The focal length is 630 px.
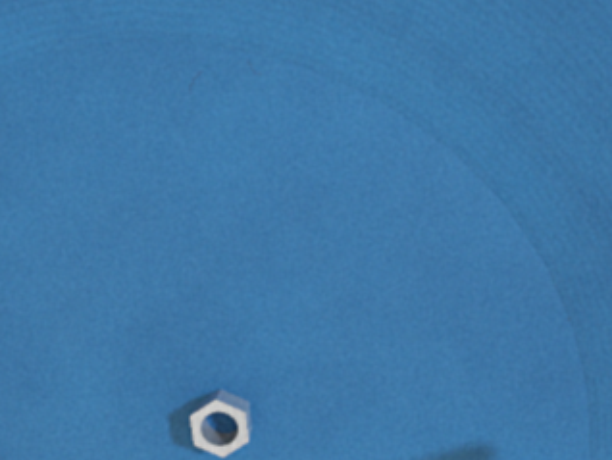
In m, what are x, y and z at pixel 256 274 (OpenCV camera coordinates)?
(-0.008, 0.008, 0.110)

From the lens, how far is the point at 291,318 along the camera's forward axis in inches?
4.36

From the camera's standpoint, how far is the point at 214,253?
4.32 inches

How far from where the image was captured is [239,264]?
0.110m

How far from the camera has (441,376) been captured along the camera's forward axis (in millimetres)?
111

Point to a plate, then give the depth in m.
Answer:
(320, 212), 0.108 m

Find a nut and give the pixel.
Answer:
(218, 437)

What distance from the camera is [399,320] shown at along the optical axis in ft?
0.360

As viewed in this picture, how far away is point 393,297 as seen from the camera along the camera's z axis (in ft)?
0.358

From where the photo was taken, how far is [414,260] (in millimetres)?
108

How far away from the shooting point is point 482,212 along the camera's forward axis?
106mm
